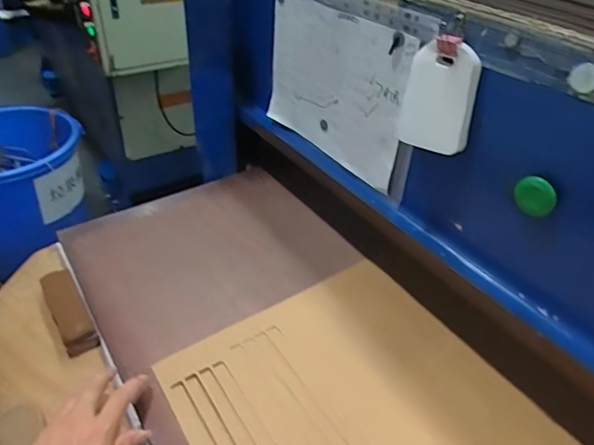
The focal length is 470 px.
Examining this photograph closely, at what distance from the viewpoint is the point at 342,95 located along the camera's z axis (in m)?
0.667

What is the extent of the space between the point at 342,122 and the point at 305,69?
10.5 cm

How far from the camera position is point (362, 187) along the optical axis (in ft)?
2.276

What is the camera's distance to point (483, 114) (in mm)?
497

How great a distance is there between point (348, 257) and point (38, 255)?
1.653 ft

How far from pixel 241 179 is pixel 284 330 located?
0.378m

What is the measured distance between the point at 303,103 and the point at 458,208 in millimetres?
310

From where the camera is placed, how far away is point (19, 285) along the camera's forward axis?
0.719 meters

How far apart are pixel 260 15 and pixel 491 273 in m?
0.531

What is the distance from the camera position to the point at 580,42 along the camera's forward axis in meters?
0.398

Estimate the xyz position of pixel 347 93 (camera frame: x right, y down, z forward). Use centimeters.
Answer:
(7.0, -18.0, 65.7)

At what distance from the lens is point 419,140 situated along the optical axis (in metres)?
0.533

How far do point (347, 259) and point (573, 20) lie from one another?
1.495 ft

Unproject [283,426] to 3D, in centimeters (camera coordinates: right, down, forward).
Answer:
(-1.5, 22.8, 52.4)

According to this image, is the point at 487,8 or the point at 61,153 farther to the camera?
the point at 61,153

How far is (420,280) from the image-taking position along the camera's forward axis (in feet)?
2.052

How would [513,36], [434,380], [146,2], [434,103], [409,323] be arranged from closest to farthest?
[513,36] → [434,103] → [434,380] → [409,323] → [146,2]

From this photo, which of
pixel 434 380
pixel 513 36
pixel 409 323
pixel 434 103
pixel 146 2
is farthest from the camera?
pixel 146 2

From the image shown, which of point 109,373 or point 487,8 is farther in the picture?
point 109,373

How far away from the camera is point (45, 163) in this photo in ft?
5.590

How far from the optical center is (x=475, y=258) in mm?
560

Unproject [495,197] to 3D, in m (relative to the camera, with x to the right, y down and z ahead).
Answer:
(0.217, -0.027, 0.520)
